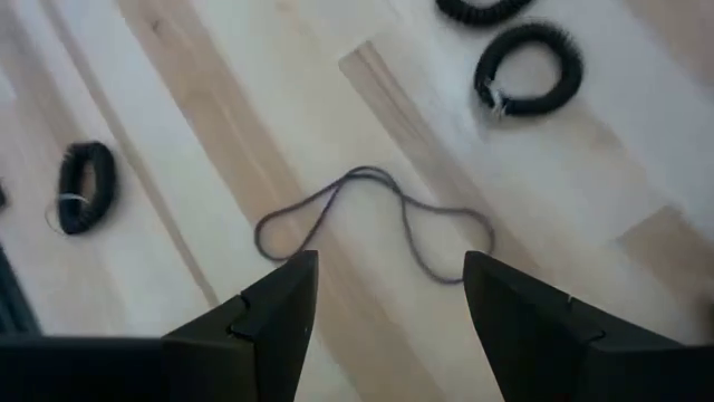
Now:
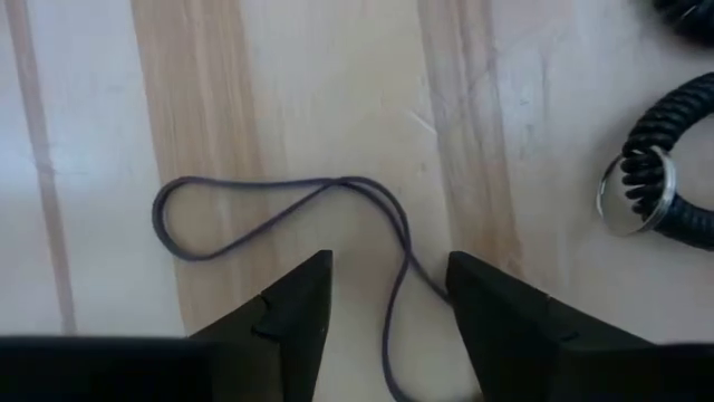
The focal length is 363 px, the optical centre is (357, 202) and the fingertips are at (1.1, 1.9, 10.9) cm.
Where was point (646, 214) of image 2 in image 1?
[494, 108]
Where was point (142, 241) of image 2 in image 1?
[252, 262]
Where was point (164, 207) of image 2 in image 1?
[259, 238]
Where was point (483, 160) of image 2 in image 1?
[418, 132]
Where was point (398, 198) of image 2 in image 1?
[381, 167]
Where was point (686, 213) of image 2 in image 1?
[516, 104]
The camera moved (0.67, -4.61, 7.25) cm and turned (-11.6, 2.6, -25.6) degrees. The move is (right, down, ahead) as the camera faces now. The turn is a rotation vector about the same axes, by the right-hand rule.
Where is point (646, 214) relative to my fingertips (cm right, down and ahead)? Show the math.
In image 1: (494, 108)
Lens distortion: small
With the camera's turn undone = (494, 108) rotated by (11.6, -2.6, 25.6) degrees = (528, 99)
Disparity in x = 528 - 646 = -118 px
Pixels from centre = 528 - 357 = 171 px
Depth = (focal length × move right - pixels from centre × move ahead) / disparity = (363 × 0.67 - 171 × 7.25) / (-118) = (243.21 - 1239.75) / (-118) = -996.54 / (-118) = 8.4 cm
Right of the camera = (x - centre x) × depth / focal length = (646 - 357) × 8.4 / 363 = 6.7 cm
Down from the camera = (y - centre y) × depth / focal length = (214 - 202) × 8.4 / 363 = 0.3 cm
From the fingertips = (right, down, depth) - fingertips = (6.7, 0.3, 8.4) - (1.1, 1.9, 10.9) = (5.6, -1.6, -2.5) cm
Between the fingers? no
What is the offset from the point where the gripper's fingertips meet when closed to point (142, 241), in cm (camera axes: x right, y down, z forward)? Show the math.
In image 1: (252, 262)
Lens distortion: small
With the camera's turn undone = (252, 262) rotated by (11.6, -2.6, 25.6) degrees = (235, 135)
Disparity in y = 135 - 241 = -106 px
Pixels from centre = 135 - 202 = -67 px
Depth = (focal length × move down - pixels from centre × move ahead) / disparity = (363 × (-4.61) - (-67) × 7.25) / (-106) = (-1673.43 - (-485.75)) / (-106) = -1187.68 / (-106) = 11.2 cm
Right of the camera = (x - centre x) × depth / focal length = (142 - 357) × 11.2 / 363 = -6.6 cm
Down from the camera = (y - centre y) × depth / focal length = (241 - 202) × 11.2 / 363 = 1.2 cm
From the fingertips = (right, down, depth) - fingertips = (-6.6, 1.2, 11.2) - (1.1, 1.9, 10.9) = (-7.7, -0.7, 0.3) cm
Between the fingers? no
